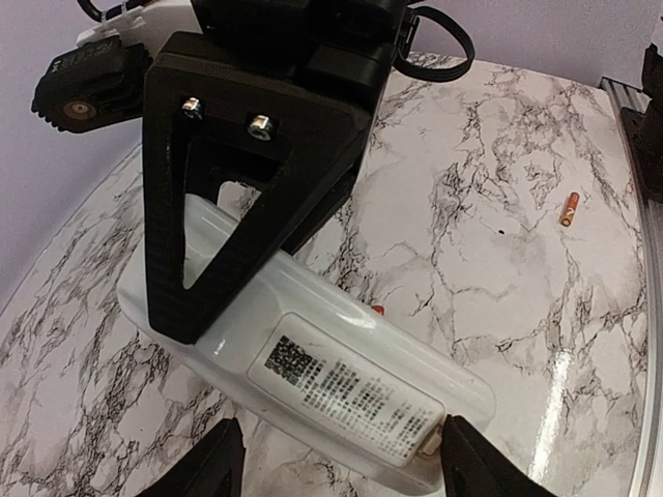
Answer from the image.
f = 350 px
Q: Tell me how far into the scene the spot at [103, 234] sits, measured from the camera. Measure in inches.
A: 15.0 in from the camera.
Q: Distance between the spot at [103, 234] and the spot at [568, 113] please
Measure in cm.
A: roughly 64.4 cm
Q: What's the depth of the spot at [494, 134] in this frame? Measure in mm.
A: That's 371 mm.
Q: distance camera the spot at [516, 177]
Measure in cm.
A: Approximately 32.5 cm.
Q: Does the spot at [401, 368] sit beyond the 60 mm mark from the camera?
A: Yes
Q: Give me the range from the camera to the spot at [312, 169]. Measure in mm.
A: It's about 83 mm away.
